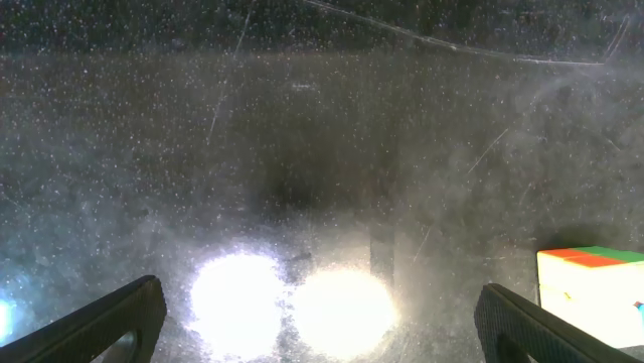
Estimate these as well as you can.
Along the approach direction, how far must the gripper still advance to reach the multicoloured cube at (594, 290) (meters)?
About 0.077 meters.
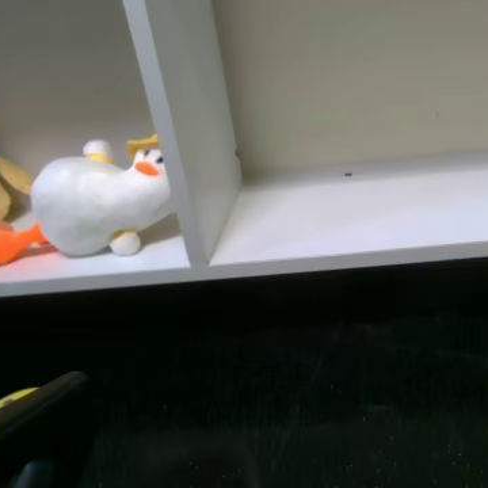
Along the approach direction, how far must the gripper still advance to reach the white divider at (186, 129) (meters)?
About 0.220 meters.
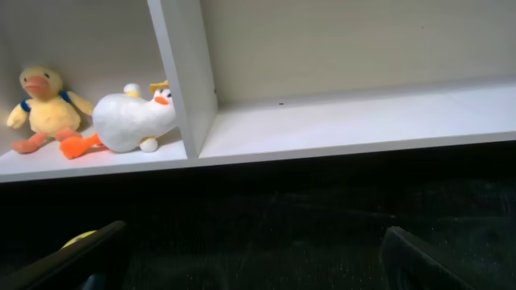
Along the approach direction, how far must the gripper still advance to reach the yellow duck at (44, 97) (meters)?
About 0.306 meters.
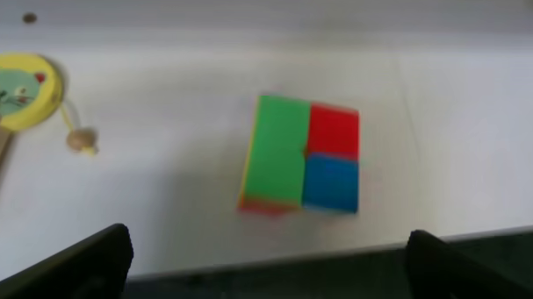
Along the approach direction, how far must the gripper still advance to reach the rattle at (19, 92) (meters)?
About 0.076 meters.
